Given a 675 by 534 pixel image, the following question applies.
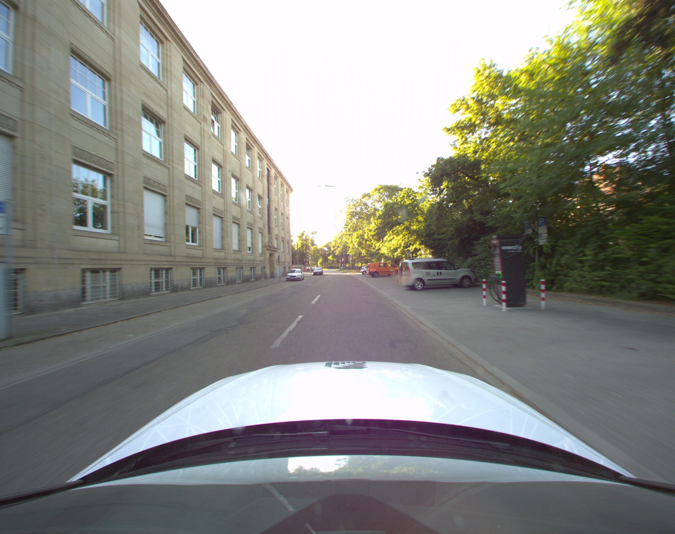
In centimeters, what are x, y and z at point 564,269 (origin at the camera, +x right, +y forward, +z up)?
(920, 1047, -15)

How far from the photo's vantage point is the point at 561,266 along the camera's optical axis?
10532 mm

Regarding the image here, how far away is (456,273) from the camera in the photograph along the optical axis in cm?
1472

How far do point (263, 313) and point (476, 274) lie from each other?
1233cm

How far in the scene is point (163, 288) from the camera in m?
14.2

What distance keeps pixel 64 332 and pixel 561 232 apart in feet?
53.7

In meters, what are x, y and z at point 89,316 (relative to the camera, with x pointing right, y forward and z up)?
(-8.15, 8.15, -1.62)

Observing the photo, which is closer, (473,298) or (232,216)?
(473,298)

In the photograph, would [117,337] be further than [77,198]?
No

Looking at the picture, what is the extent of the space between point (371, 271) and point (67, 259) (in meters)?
28.5

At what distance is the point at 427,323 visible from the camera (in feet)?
21.4

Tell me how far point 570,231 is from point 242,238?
24.0 metres

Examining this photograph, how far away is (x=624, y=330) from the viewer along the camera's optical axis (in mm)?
5138

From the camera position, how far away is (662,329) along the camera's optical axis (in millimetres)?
5106

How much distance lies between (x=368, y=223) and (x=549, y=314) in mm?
42163

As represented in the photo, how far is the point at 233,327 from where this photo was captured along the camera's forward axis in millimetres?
6812

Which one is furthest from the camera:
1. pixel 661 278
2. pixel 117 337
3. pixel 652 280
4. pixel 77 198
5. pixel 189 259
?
pixel 189 259

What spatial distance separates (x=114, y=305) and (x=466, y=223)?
20440 millimetres

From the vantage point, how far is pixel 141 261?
12523 millimetres

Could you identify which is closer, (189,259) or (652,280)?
(652,280)

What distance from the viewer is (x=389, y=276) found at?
31.6 meters

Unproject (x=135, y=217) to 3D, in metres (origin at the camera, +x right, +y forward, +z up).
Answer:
(-10.07, 12.30, 2.33)

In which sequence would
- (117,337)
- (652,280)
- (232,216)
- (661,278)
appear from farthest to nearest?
(232,216) → (652,280) → (661,278) → (117,337)
